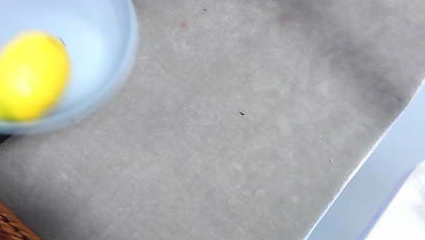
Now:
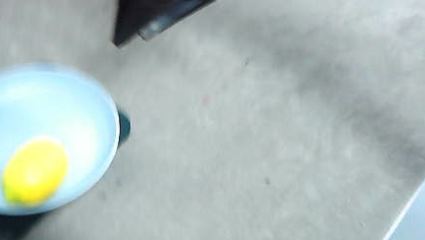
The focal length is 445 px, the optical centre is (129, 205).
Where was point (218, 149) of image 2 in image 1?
[194, 76]
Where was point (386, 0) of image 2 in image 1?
out of view
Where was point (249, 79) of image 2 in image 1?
[231, 4]
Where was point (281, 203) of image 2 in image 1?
[253, 135]
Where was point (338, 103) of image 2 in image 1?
[318, 37]
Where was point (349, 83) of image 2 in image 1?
[331, 16]
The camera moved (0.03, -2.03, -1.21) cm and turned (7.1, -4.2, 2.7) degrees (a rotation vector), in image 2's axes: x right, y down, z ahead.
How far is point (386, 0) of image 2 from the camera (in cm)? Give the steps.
In image 1: out of view, so can't triangulate
Estimated depth: about 65.8 cm
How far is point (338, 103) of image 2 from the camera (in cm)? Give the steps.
In image 1: (318, 37)
Lens distortion: small
Without the rotation = (318, 37) rotated by (-7.1, 4.2, -2.7) degrees = (342, 84)
Disparity in y = 84 - 103 = -19 px
Pixels from centre = 84 - 205 = -121 px
Depth = (focal length * move down - pixels from centre * move ahead) / disparity = (445 * (-2.03) - (-121) * (-1.21)) / (-19) = (-903.35 - 146.41) / (-19) = -1049.76 / (-19) = 55.3 cm
